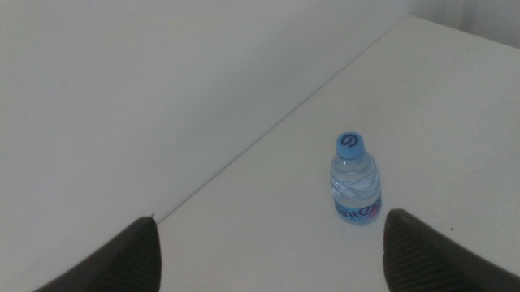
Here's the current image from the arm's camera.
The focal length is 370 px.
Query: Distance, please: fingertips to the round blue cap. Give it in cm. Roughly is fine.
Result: About 32 cm
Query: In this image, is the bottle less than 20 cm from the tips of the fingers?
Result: No
